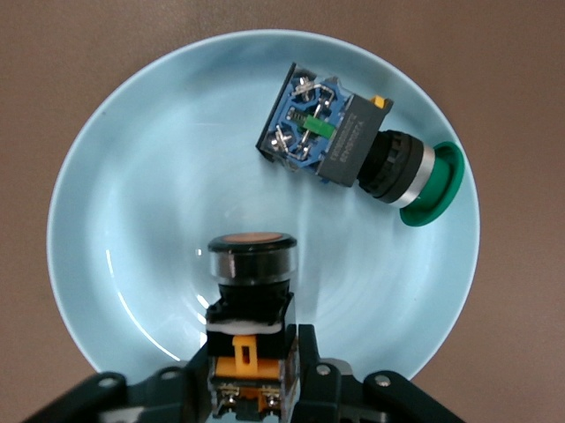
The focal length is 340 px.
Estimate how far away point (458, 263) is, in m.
0.164
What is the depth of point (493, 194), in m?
0.177
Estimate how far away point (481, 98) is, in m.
0.163
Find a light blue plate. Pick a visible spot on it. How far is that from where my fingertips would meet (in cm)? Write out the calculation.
Where the fingertips would meet: pixel (263, 344), depth ~ 16.4 cm
Light blue plate: pixel (163, 174), depth ~ 15.1 cm
Forward = object depth - fingertip depth = 15.1 - 16.4 = -1.3 cm
Right of the fingertips ~ -4.3 cm
Down from the fingertips ~ -8.1 cm
Total distance = sqrt(forward**2 + right**2 + down**2) = sqrt((-1.3)**2 + (-4.3)**2 + (-8.1)**2) = 9.3 cm
